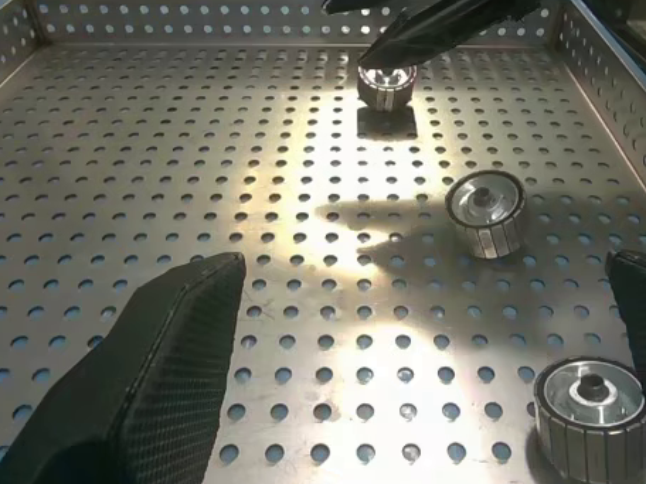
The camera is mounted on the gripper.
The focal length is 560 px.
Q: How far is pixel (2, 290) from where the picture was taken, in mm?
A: Around 242 millimetres.
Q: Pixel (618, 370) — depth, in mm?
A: Around 171 millimetres.
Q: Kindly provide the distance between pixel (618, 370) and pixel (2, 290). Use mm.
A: Around 241 millimetres.
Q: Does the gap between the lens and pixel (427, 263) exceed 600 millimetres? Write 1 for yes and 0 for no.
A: 0
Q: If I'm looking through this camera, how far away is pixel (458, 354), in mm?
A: Around 208 millimetres.
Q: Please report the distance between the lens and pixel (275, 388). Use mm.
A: Around 201 millimetres.
